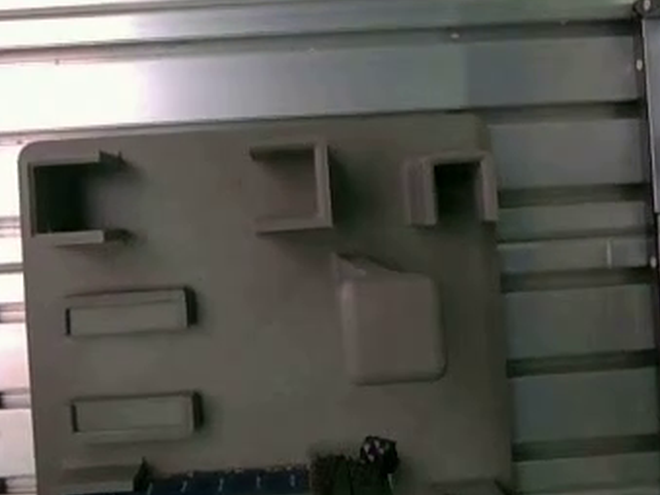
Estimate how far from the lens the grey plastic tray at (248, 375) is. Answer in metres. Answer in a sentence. The grey plastic tray at (248, 375) lies at roughly 0.356 metres from the camera.
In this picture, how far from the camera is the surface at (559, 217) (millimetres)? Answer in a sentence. From the viewpoint of this photo, the surface at (559, 217) is 369 millimetres away.
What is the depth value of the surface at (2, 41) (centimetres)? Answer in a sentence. The camera sees the surface at (2, 41) at a depth of 35.0 centimetres.
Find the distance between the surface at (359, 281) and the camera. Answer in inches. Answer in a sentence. From the viewpoint of this photo, the surface at (359, 281) is 8.7 inches away.
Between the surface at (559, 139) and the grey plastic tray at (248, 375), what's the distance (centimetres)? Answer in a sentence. The surface at (559, 139) and the grey plastic tray at (248, 375) are 18.3 centimetres apart.
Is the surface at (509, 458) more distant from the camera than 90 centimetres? No
